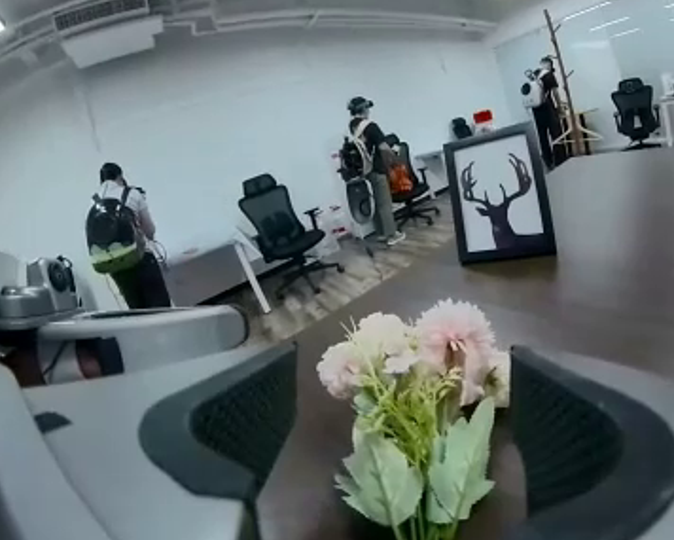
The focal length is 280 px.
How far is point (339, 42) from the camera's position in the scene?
3197mm

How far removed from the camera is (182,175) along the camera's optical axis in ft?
9.817

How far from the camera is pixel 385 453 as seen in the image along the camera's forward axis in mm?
159

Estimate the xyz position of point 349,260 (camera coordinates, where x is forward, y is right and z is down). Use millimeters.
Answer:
(3060, 126, -97)

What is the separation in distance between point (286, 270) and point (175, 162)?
1.758m

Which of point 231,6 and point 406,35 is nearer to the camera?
point 231,6

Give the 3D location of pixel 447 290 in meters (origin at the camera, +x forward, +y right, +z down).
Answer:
(0.390, 0.155, 0.034)

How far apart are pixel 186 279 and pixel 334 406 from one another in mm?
3431

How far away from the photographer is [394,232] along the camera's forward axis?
308.8cm

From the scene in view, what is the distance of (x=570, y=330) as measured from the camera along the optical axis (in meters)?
0.221

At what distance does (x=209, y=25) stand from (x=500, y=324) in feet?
12.274

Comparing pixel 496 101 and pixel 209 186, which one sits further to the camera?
pixel 496 101

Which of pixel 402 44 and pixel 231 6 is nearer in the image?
pixel 231 6

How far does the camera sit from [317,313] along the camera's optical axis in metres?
2.267

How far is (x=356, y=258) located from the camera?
9.855 feet

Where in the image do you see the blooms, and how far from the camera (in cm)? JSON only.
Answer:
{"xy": [413, 351], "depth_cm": 18.5}

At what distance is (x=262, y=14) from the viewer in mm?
2397

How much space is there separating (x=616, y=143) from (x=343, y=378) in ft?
16.892
